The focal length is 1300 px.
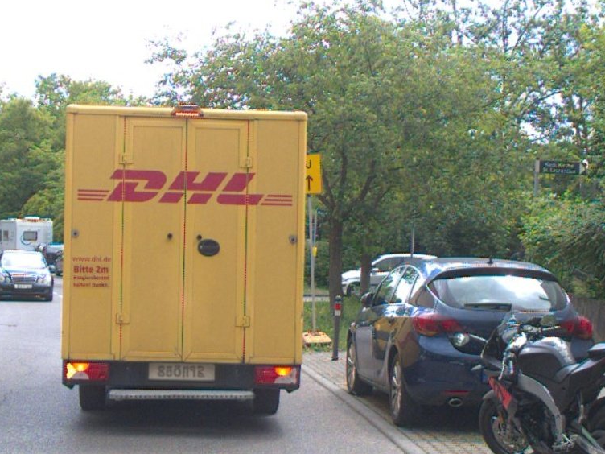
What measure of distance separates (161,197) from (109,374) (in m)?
1.48

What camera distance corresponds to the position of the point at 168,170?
429 inches

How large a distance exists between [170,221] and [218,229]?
16.1 inches

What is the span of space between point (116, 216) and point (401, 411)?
308 cm

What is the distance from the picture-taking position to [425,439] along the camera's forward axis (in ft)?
35.4

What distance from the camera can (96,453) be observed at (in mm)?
9935

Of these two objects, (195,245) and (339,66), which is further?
(339,66)

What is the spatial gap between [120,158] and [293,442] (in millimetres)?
2685

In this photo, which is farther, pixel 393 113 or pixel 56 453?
pixel 393 113

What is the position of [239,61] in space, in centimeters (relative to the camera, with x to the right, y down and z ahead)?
(-119, -296, 2444)

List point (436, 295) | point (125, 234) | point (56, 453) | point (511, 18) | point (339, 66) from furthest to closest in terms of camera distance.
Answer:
1. point (511, 18)
2. point (339, 66)
3. point (436, 295)
4. point (125, 234)
5. point (56, 453)

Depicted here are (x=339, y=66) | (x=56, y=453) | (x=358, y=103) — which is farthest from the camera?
(x=339, y=66)

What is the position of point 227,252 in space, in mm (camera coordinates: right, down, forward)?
(-632, 202, 10905)

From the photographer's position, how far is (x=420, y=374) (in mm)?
11221

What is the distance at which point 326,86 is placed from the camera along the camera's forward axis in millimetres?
23431

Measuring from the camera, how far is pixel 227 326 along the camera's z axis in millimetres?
10939

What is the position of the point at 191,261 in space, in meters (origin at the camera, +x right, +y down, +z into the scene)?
(-0.93, 0.27, 10.84)

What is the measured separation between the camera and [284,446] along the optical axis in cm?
1061

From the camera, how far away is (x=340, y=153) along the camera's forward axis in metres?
24.8

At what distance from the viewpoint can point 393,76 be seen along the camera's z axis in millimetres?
23199

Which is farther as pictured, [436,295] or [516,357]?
[436,295]

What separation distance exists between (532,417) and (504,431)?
523mm

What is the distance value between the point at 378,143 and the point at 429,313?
11563 millimetres
